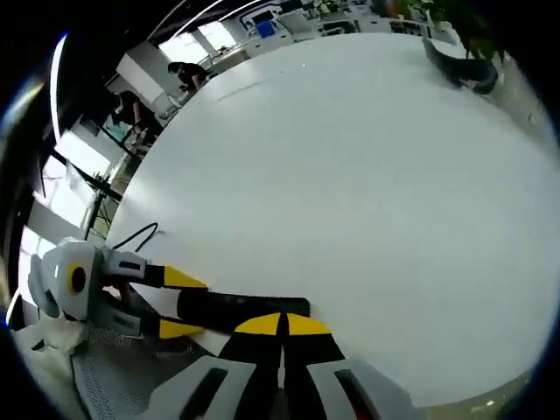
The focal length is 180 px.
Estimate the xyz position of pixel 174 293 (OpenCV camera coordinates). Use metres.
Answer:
(-0.142, 0.090, 0.204)

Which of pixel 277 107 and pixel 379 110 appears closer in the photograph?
pixel 379 110

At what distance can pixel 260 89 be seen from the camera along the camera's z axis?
0.367 m

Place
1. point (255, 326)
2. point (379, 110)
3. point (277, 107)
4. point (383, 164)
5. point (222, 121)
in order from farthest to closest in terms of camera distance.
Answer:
point (222, 121) → point (277, 107) → point (379, 110) → point (383, 164) → point (255, 326)

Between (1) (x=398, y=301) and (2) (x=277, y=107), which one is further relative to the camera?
(2) (x=277, y=107)

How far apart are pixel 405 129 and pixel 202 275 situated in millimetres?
295

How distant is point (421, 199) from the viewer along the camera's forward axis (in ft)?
0.418

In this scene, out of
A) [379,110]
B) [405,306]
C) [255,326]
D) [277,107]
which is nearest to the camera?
[255,326]

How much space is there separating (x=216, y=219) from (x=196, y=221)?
4.1cm

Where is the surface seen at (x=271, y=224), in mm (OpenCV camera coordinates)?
(-10, -2, 183)

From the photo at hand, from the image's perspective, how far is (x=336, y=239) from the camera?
0.149 metres

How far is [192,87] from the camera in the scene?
1.788m

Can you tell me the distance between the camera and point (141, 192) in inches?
17.22

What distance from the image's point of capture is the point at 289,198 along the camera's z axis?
18.7 cm

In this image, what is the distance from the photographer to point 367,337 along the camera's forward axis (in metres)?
0.107

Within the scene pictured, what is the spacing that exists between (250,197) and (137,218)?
366mm

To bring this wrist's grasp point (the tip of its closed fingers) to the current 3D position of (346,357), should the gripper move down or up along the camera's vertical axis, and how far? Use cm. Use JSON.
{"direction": "down", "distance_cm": 4.3}

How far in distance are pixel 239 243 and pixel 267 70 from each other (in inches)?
23.23

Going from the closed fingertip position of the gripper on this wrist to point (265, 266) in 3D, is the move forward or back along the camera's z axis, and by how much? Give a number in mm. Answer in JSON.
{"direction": "forward", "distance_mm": 39}

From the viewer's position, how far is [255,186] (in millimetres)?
216

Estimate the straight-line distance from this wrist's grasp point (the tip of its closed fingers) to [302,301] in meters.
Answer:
0.005

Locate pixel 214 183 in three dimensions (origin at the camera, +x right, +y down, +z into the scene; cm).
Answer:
(-9.9, -6.4, 25.8)

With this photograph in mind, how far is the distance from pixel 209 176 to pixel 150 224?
16.6cm

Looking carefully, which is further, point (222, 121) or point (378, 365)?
point (222, 121)

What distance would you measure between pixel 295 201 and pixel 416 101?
24.4 centimetres

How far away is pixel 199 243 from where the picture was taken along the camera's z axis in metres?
0.219

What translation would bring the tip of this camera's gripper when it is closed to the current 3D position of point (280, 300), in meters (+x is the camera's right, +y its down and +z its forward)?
(-0.012, 0.002, 0.007)
